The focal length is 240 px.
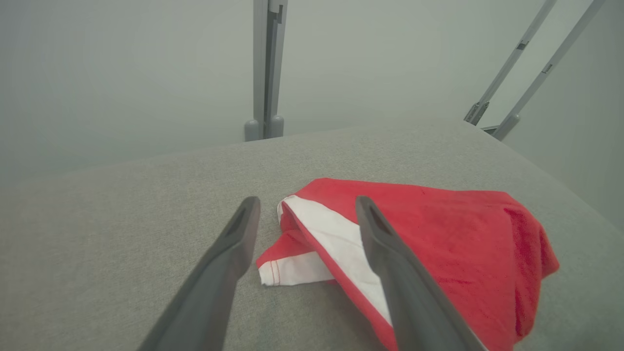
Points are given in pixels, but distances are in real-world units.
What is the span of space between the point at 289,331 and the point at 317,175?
19.4 centimetres

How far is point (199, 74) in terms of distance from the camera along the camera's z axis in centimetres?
51.0

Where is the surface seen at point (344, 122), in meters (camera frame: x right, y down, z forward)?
(0.112, -0.217, 0.806)

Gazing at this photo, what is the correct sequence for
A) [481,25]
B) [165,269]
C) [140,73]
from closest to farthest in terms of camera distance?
[165,269]
[140,73]
[481,25]

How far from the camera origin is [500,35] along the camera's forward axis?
2.673 ft

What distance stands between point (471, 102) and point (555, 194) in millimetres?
792

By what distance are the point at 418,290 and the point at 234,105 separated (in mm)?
620

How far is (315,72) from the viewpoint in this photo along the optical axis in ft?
2.071

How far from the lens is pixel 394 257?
7.3cm

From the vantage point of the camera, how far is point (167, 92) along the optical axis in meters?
0.503

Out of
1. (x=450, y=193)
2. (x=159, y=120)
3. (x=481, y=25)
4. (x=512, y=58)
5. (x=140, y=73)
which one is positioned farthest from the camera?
(x=512, y=58)

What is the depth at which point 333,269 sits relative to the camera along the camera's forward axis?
177 millimetres

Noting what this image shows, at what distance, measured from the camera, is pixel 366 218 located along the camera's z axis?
0.300 ft

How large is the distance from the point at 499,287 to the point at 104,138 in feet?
2.291

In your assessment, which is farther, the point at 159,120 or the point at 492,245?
the point at 159,120

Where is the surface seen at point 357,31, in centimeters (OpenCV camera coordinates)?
(11.5, -39.3, 59.8)

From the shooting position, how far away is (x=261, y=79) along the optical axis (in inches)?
23.02

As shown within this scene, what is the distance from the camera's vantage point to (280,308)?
0.663 feet

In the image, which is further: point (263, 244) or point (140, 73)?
point (140, 73)

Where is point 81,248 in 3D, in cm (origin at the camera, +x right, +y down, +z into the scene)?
(-21.2, 5.6, 21.3)

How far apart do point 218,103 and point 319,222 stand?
49.1 cm

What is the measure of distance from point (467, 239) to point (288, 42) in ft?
1.822

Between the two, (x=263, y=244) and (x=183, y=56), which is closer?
(x=263, y=244)
